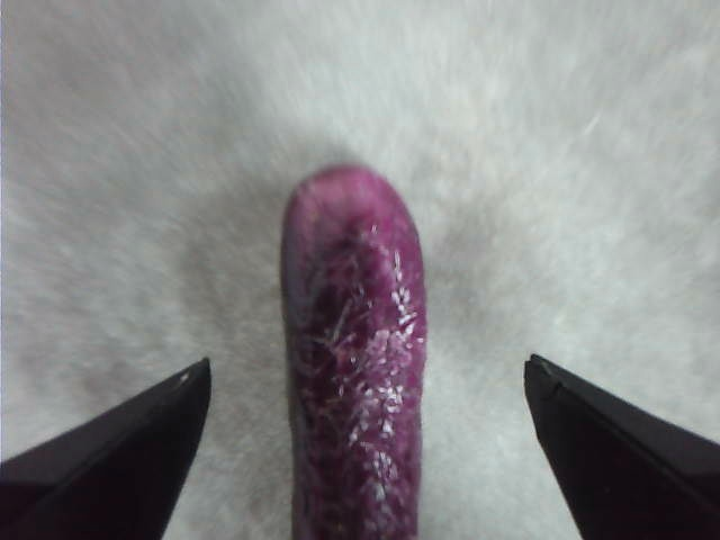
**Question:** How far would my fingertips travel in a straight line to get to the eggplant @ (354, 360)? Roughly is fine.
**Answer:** 0.01 m

